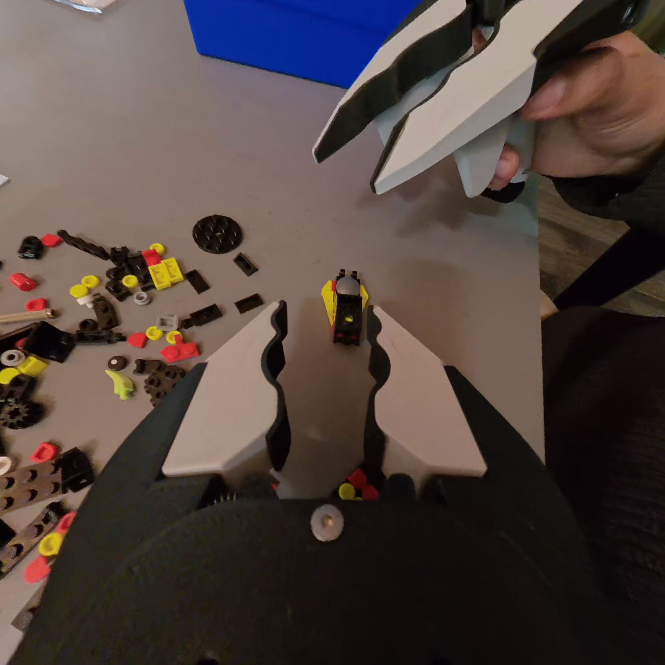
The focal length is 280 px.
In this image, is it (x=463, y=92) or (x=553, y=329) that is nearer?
(x=463, y=92)

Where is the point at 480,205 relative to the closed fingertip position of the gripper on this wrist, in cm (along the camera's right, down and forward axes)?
(13.9, -10.5, 11.0)

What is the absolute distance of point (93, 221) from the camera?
0.182m

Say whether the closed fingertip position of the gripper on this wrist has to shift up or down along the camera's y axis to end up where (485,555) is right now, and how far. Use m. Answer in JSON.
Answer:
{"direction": "down", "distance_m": 0.051}

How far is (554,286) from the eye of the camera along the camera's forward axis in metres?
1.276

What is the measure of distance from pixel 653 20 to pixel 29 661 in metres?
4.187

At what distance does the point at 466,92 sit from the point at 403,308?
4.77 inches

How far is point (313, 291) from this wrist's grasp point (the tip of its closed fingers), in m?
0.043

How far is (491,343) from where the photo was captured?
20.1 cm

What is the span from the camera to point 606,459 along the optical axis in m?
0.142

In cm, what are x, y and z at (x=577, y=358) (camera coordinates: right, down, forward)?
(18.1, 1.9, 20.5)

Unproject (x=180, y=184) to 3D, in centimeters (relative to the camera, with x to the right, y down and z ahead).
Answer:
(-11.2, -11.0, 20.7)

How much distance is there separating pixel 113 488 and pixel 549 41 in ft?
0.591

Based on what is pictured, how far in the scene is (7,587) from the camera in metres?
0.110

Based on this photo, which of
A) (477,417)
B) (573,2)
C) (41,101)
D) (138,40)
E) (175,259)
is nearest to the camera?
(477,417)

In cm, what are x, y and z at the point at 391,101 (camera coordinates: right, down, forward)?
(2.9, -11.4, 13.7)

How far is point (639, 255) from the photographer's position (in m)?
0.310

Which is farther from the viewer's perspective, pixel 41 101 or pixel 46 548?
pixel 41 101

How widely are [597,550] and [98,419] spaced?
0.239 m

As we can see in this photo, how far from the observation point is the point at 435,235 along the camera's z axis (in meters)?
0.235

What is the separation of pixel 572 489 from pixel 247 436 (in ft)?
0.583

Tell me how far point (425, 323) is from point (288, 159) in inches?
7.09

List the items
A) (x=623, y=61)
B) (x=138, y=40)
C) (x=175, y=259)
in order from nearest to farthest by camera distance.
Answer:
(x=623, y=61), (x=175, y=259), (x=138, y=40)

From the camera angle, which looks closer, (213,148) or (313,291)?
(313,291)

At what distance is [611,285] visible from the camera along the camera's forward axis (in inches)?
13.70

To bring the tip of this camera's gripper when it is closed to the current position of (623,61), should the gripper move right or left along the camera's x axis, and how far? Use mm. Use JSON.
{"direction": "right", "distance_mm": 123}

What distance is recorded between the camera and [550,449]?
17.5 cm
